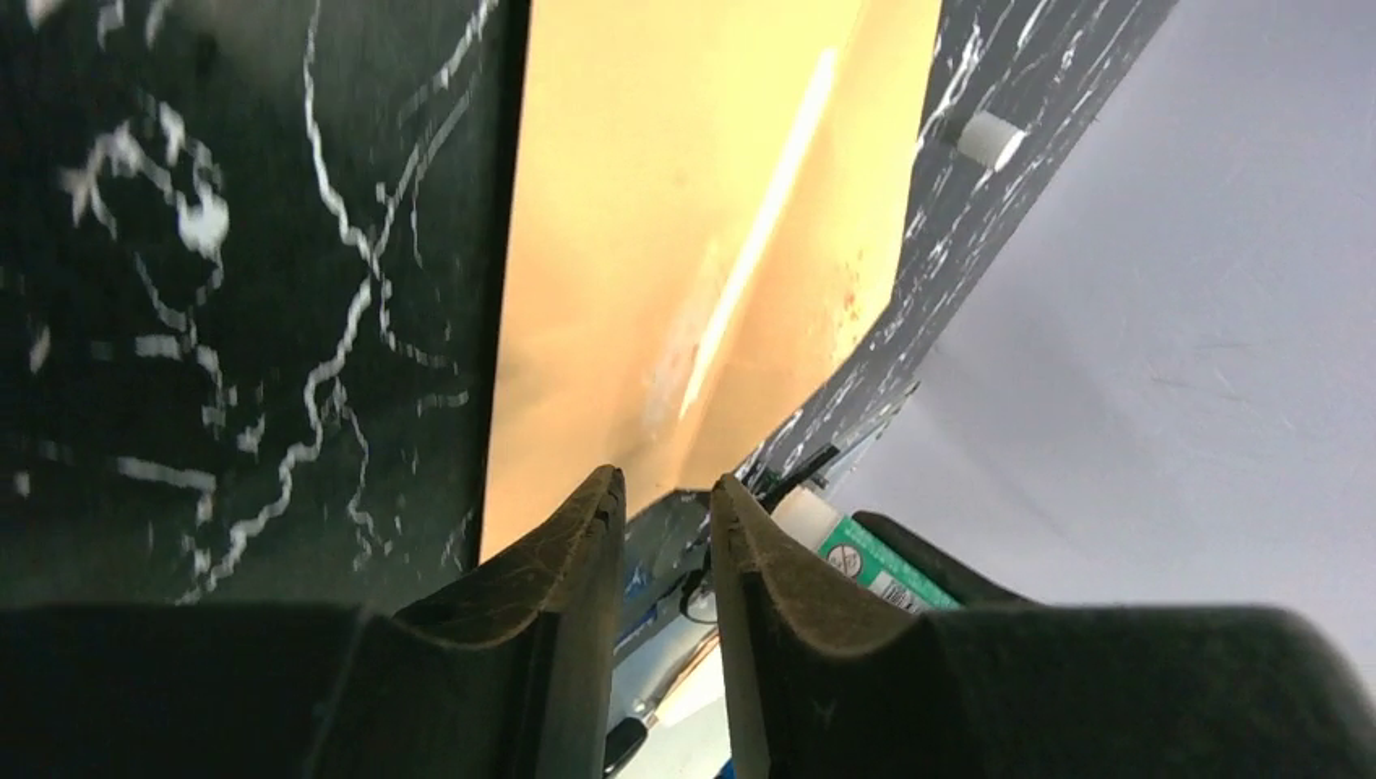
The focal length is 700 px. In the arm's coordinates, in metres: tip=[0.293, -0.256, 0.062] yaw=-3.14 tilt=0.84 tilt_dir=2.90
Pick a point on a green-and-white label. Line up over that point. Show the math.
Green-and-white label: at (852, 550)
Spot straight below the gripper: (532, 364)
Gap right in the image ≈ 0.043 m
Gap up in the image ≈ -0.070 m
Image right, in the arm's axes = (cos(yaw), sin(yaw)) = (cos(-3.14), sin(-3.14)) = (-1.000, -0.002)
Image up, in the arm's axes = (-sin(yaw), cos(yaw)) = (0.002, -1.000)
Move = gap right * image right + gap up * image up = 0.043 * (-1.000, -0.002) + (-0.070) * (0.002, -1.000) = (-0.043, 0.070) m
New position = tip + move = (0.293, -0.256) + (-0.043, 0.070) = (0.250, -0.186) m
Distance to move = sqrt((-0.043)^2 + 0.070^2) = 0.082 m
Lined up before moving (within 0.02 m)? 0.082 >= 0.02, so no
